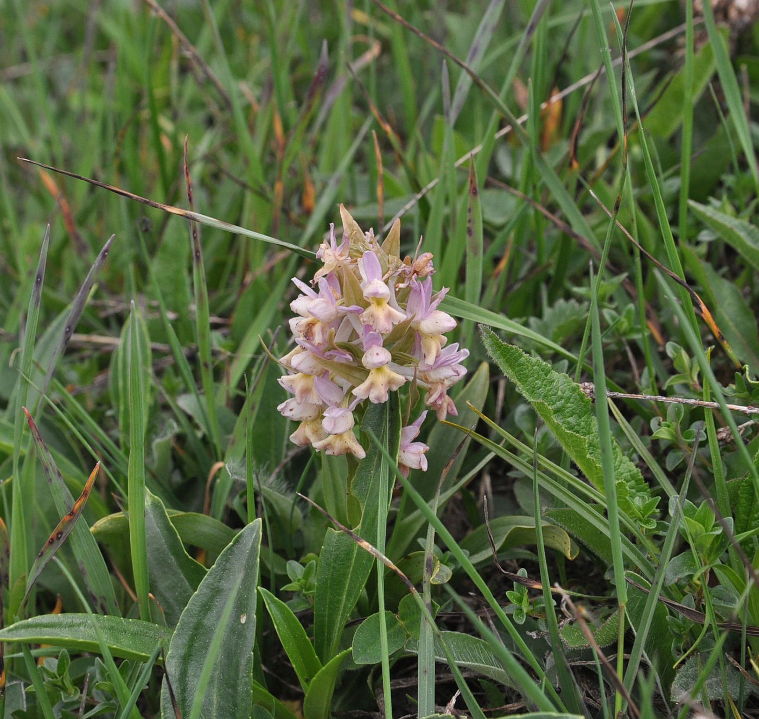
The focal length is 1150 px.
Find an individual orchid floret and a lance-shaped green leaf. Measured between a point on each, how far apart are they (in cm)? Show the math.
Individual orchid floret: pixel (429, 318), depth ≈ 25.6 cm
Lance-shaped green leaf: pixel (340, 547), depth ≈ 26.3 cm
Difference across the image ≈ 5.6 cm
Depth difference = 26.3 − 25.6 = 0.7 cm
Total distance = √(difference across the image² + depth difference²) = √(5.6² + 0.7²) = 5.6 cm
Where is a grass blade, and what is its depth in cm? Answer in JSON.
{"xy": [608, 484], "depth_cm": 23.4}
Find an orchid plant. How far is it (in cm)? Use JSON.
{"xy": [367, 342], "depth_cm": 25.0}
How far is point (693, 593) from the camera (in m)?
0.260
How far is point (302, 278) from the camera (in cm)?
38.1
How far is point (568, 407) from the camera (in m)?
0.275
